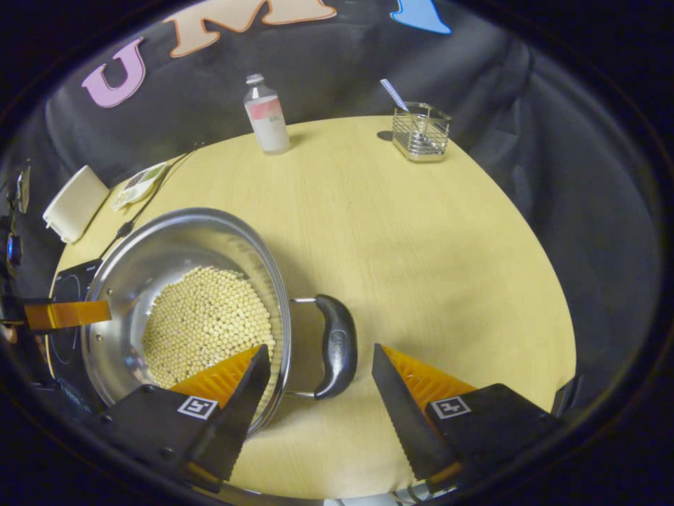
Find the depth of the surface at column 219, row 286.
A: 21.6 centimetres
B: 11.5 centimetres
A: 21.6 centimetres
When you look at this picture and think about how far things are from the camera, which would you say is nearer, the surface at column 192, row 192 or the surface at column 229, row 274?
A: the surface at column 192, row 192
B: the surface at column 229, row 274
B: the surface at column 229, row 274
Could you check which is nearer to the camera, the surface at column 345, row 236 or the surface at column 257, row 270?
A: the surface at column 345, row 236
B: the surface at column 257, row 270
B: the surface at column 257, row 270
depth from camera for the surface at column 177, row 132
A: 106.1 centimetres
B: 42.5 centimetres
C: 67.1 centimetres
B: 42.5 centimetres
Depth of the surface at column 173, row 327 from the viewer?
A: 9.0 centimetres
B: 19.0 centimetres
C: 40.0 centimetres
B: 19.0 centimetres
